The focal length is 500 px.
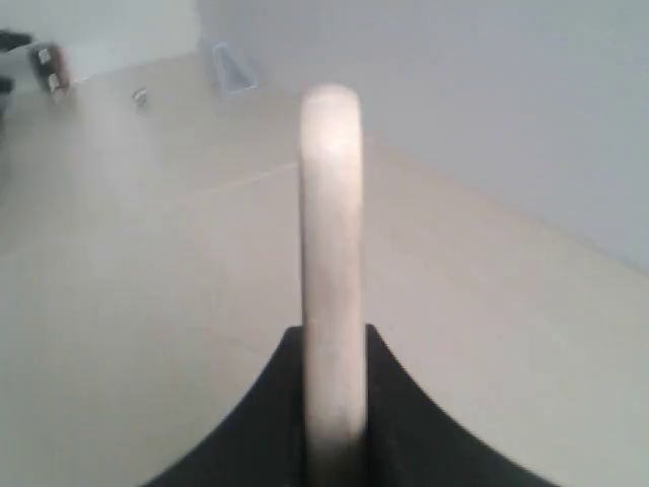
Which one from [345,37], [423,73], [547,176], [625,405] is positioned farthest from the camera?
[345,37]

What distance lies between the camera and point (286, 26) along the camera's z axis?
1.105 meters

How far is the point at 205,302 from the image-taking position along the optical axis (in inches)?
20.58

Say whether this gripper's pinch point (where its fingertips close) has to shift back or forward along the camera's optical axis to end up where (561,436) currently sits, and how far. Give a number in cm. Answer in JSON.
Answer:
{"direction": "forward", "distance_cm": 21.5}

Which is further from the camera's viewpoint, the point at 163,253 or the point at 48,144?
the point at 48,144

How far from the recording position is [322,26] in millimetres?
933

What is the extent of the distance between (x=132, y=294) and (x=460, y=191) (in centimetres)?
42.3

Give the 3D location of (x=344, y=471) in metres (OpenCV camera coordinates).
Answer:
(0.004, 0.041, 0.083)

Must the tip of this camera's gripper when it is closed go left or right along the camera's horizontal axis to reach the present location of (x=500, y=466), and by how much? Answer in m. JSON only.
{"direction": "right", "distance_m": 0.022}

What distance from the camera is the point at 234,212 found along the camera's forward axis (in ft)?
2.300

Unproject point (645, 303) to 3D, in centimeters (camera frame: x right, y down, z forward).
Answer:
(27.6, 6.8, 43.2)

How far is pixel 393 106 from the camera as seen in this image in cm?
78.4

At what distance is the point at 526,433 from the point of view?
34.0cm

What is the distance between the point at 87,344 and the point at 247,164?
434 mm

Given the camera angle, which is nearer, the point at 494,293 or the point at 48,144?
the point at 494,293

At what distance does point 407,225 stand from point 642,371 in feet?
0.939

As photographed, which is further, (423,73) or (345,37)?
(345,37)

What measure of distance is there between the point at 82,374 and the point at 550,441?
386 mm

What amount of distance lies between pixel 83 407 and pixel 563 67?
52.6cm

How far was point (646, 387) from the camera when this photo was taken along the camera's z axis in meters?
0.359

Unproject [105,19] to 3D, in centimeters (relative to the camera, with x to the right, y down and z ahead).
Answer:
(-78.3, -73.9, 182.4)

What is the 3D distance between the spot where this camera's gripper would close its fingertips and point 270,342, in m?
0.347

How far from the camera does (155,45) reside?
1.930 m

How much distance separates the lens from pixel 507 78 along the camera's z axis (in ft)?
1.800

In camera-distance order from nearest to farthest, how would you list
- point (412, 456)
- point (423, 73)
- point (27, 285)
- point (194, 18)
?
1. point (412, 456)
2. point (27, 285)
3. point (423, 73)
4. point (194, 18)

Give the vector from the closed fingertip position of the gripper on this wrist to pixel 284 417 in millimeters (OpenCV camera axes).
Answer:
(-8, -3, -41)

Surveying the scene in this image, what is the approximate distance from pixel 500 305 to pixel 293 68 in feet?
2.748
